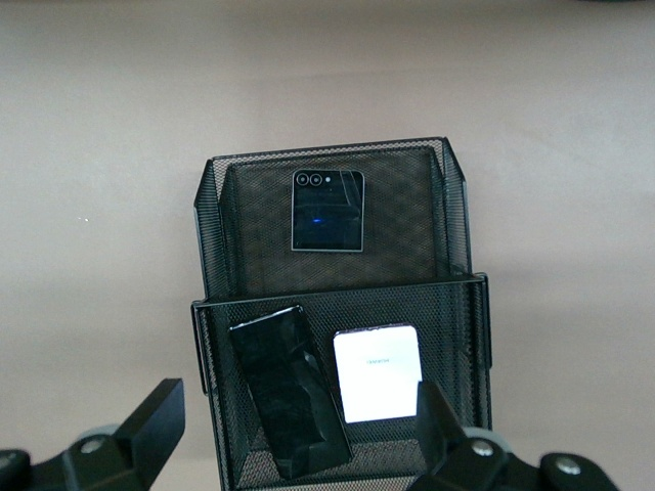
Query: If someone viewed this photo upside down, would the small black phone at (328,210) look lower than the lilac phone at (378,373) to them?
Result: yes
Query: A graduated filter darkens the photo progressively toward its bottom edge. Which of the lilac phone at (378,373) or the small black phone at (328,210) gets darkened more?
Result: the lilac phone
